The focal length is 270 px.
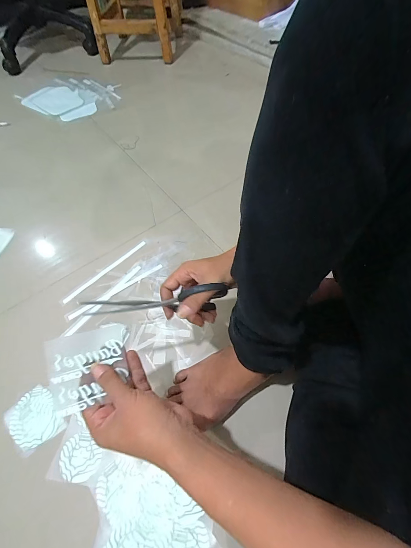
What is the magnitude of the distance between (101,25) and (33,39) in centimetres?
38.0

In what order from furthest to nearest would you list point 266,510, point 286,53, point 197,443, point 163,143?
1. point 163,143
2. point 197,443
3. point 266,510
4. point 286,53

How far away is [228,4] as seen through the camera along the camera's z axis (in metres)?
1.181

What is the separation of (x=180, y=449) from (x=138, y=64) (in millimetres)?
1356

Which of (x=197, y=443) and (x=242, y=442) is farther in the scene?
(x=242, y=442)

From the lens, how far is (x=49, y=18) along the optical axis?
3.571 ft

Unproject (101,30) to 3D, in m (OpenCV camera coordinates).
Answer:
(-0.383, -0.899, 1.006)

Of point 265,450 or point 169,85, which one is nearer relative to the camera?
point 265,450

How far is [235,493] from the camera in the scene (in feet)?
0.816

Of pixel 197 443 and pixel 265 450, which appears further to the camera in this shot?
pixel 265 450

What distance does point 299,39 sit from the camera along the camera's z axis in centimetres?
18.0

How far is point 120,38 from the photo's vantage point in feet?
3.954

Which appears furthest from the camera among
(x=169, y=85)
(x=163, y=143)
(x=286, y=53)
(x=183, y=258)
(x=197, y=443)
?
(x=169, y=85)

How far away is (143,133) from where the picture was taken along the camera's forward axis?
880mm

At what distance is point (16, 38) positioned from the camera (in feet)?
3.685

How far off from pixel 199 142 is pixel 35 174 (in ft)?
3.194

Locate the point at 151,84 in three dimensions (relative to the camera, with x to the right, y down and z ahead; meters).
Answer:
(-0.206, -0.720, 1.035)

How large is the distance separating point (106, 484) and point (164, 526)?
10.6 centimetres

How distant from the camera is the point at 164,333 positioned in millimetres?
538

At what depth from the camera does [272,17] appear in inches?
43.11

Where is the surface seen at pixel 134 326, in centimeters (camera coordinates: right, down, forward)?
(-14.3, 10.5, 55.1)

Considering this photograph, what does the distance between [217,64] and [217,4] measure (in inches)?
13.66

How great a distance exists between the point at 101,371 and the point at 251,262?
22.6 centimetres
